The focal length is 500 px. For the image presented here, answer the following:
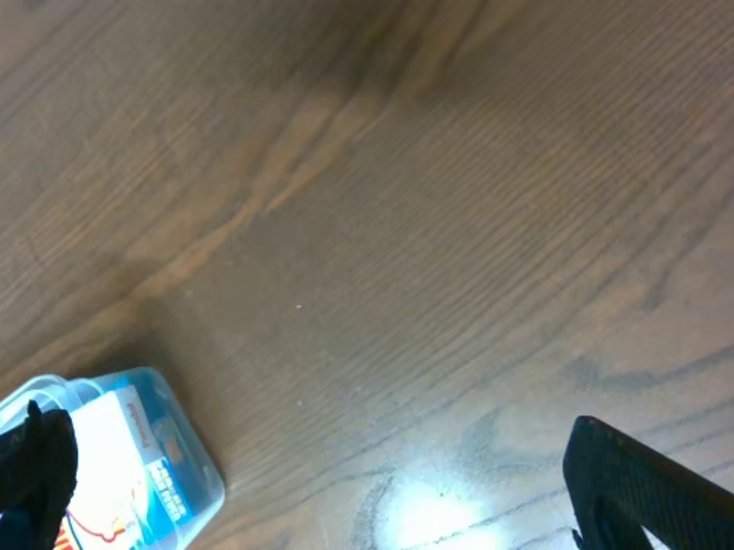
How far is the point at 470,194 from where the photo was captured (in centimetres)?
29.8

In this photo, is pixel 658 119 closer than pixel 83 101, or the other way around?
pixel 658 119

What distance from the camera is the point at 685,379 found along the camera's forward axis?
28.0 cm

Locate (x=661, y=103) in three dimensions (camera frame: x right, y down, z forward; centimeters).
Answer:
(15.7, -9.2, 27.9)

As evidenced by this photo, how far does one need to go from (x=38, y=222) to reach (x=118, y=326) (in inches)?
4.16

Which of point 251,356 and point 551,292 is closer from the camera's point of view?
point 551,292

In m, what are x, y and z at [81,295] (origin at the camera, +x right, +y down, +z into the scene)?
(-0.212, 0.015, 0.350)

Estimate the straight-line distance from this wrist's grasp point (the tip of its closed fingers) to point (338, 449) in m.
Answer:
0.235

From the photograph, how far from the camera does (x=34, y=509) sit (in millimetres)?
79

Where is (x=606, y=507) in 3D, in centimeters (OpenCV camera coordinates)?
(4.0, 3.9, 8.7)

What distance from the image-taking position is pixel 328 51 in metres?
0.312

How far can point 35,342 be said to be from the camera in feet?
1.175

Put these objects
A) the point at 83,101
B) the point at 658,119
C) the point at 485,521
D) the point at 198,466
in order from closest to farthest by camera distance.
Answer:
1. the point at 658,119
2. the point at 485,521
3. the point at 198,466
4. the point at 83,101

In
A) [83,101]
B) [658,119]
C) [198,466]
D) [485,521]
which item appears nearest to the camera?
[658,119]

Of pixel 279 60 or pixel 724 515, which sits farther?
pixel 279 60

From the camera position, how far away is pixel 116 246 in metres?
0.343

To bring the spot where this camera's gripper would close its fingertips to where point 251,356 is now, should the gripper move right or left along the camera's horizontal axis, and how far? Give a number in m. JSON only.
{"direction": "left", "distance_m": 0.068}

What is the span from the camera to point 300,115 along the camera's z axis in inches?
12.45

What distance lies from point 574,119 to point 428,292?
0.126 metres

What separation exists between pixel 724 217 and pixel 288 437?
0.911 feet

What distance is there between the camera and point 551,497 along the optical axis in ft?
0.963

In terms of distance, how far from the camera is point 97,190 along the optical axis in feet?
1.134

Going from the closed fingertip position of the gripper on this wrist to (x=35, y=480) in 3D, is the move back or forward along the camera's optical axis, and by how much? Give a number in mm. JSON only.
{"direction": "back", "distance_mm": 17}

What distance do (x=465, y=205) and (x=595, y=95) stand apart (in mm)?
91

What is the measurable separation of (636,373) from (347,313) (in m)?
0.164

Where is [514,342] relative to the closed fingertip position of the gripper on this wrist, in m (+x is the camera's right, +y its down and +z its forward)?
(0.094, 0.005, 0.201)

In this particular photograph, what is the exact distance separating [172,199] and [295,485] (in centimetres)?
21.1
